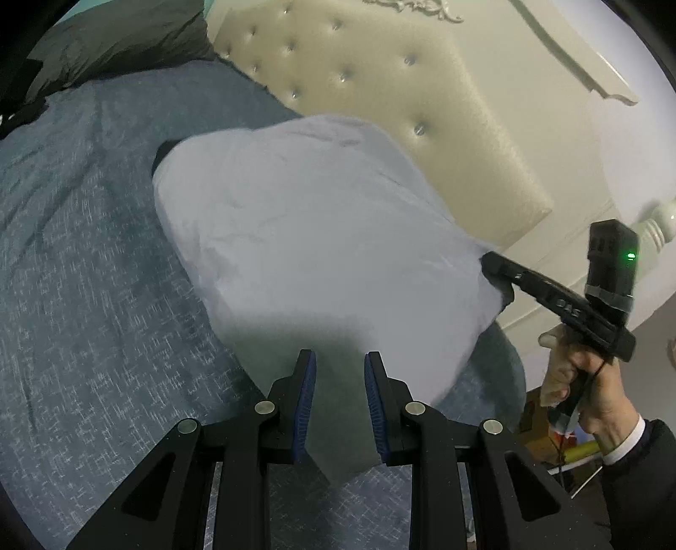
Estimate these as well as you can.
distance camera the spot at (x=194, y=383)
It's about 6.5 in away.
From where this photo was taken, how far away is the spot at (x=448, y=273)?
About 7.4 in from the camera.
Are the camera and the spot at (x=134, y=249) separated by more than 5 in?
yes
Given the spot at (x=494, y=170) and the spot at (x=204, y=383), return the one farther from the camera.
The spot at (x=494, y=170) sits farther back.
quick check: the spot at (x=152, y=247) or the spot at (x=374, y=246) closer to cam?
The spot at (x=374, y=246) sits closer.
